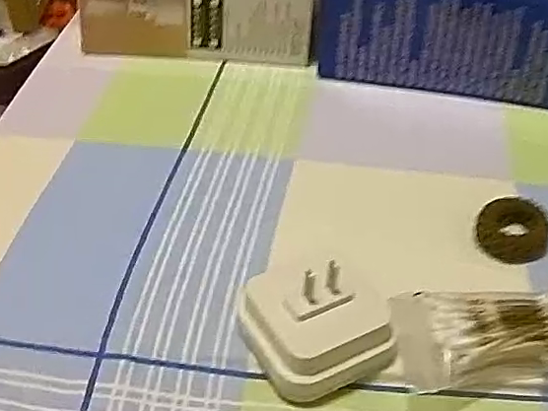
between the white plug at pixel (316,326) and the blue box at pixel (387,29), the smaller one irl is the white plug.
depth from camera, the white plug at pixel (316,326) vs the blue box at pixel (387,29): closer
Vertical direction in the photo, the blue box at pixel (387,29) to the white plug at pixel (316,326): down.
